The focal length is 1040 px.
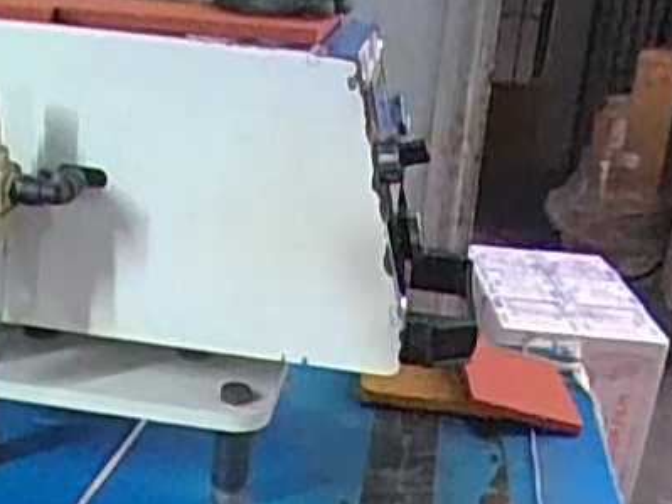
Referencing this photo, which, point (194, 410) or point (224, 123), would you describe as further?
point (194, 410)

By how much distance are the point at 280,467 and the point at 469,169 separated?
3.999 feet

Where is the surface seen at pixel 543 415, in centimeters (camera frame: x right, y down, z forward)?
(13.7, 10.8, 69.0)

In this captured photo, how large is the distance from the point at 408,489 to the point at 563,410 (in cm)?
14.1

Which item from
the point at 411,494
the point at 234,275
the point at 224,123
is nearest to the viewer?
the point at 224,123

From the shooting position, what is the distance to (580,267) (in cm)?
230.4

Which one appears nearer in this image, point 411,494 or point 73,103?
point 73,103

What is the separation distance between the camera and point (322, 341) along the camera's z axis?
530 mm

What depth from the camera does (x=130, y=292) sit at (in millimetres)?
530

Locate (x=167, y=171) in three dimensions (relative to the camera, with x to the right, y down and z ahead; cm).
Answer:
(-7.9, -3.8, 48.7)

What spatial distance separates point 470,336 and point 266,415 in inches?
4.53

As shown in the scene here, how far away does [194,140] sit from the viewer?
47.3 centimetres

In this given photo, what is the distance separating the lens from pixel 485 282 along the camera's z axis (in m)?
2.143

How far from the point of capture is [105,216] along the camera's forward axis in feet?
1.696

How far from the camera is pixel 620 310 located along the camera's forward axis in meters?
2.083

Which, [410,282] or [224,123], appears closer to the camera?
[224,123]

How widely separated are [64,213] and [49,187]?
2.6 centimetres

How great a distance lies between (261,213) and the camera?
48.8cm

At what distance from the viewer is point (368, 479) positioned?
0.615 meters

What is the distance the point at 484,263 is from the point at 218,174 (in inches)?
70.73

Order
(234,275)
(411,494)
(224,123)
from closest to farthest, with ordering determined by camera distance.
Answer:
(224,123) < (234,275) < (411,494)

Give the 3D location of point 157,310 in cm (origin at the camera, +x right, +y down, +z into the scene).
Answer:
(-9.2, 3.0, 53.2)
